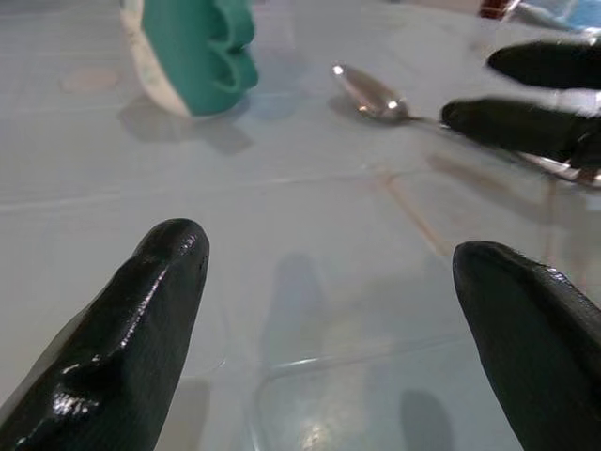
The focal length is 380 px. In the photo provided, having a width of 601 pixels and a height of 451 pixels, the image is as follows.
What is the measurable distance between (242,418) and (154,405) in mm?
67

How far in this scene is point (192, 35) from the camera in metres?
0.21

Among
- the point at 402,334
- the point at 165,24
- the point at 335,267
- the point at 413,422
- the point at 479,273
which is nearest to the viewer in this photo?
the point at 479,273

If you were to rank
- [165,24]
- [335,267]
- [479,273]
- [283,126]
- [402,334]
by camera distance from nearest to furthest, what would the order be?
1. [479,273]
2. [402,334]
3. [335,267]
4. [165,24]
5. [283,126]

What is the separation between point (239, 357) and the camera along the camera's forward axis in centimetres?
14.4

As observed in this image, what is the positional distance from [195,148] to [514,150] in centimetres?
19.2

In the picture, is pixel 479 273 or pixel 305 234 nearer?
pixel 479 273

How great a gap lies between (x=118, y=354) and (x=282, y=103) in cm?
25.7

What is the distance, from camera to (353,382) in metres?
0.14

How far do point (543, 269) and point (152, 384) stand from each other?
79 mm

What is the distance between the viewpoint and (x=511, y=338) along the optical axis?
3.00 inches

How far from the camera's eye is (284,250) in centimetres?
18.4

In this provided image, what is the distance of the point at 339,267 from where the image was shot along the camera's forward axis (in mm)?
177

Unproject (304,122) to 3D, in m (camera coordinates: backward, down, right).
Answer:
(-0.270, -0.071, 0.003)

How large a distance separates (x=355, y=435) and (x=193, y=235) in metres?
0.09

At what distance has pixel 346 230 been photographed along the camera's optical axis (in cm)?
19.5

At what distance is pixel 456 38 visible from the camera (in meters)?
0.41

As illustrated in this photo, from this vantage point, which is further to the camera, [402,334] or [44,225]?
[44,225]

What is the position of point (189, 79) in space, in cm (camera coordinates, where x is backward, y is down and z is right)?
(-23.1, -8.7, -6.8)

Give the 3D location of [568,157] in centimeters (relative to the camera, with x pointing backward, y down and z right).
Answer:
(-19.2, -3.4, 13.7)

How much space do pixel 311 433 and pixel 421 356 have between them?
0.166 feet

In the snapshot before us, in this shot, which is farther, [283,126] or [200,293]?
[283,126]

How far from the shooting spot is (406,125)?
0.27 m
